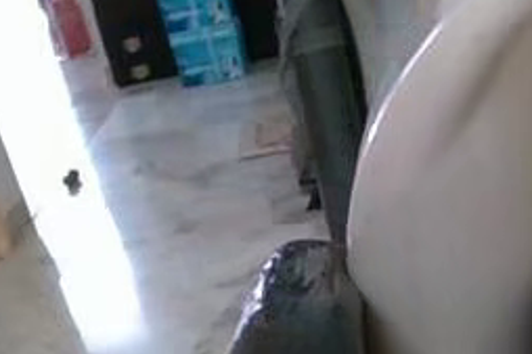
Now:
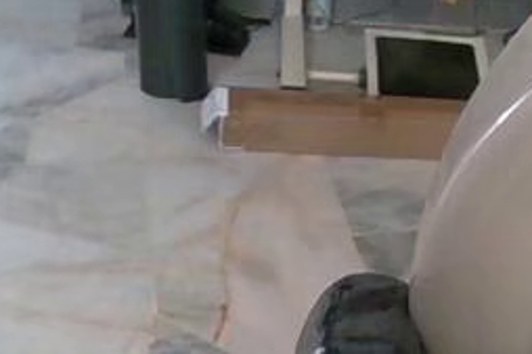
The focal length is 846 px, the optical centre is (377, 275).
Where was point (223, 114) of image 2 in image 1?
hidden
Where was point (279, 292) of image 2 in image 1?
out of view
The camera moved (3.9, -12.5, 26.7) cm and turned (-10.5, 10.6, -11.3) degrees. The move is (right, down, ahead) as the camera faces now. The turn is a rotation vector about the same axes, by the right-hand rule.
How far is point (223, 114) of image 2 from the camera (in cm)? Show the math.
In image 1: hidden, so can't triangulate
Depth by eye ~ 146.2 cm
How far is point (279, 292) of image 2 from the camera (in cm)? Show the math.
In image 1: out of view, so can't triangulate
Depth by eye ~ 121.7 cm
